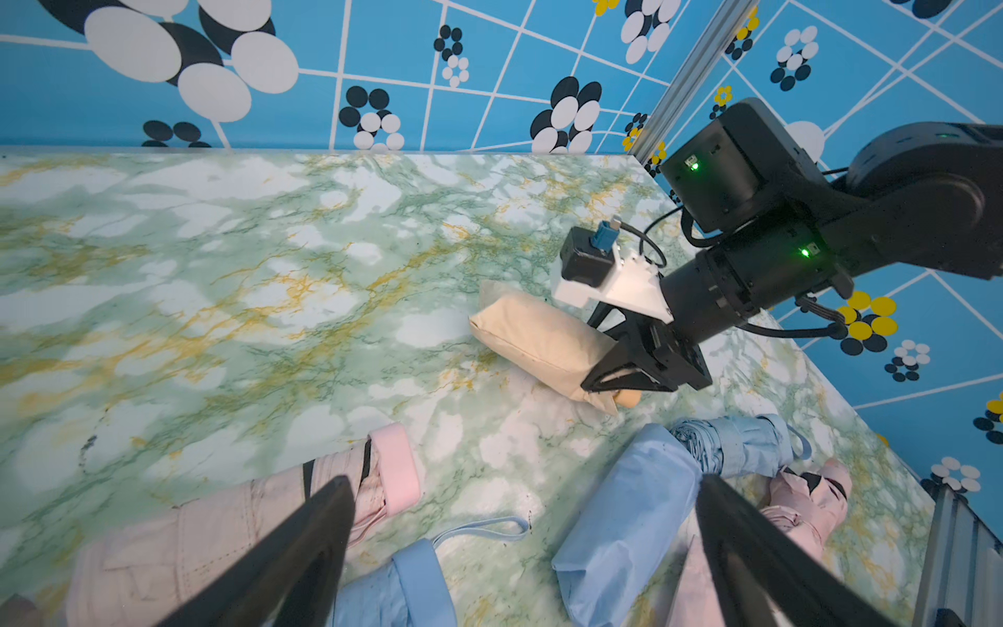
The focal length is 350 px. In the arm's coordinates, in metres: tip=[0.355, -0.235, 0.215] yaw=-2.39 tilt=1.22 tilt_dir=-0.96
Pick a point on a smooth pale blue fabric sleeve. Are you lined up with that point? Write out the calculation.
Smooth pale blue fabric sleeve: pixel (611, 554)
Going straight down, the gripper lands at: (412, 567)
Offset right in the image ≈ 0.133 m
Offset up in the image ≈ 0.011 m
Image right, in the arm's axes = (cos(yaw), sin(yaw)) = (cos(-2.39), sin(-2.39)) = (-0.731, -0.683)
Image up, in the arm's axes = (-sin(yaw), cos(yaw)) = (0.683, -0.731)
Move = offset right · image right + offset up · image up = 0.133 · (-0.731, -0.683) + 0.011 · (0.683, -0.731) = (-0.090, -0.099) m
Target = tip + move = (0.355, -0.235) + (-0.090, -0.099) = (0.265, -0.334) m
Length of the move = √((-0.090)² + (-0.099)²) = 0.134 m
Lined up (within 0.02 m)? 0.134 ≥ 0.02, so no
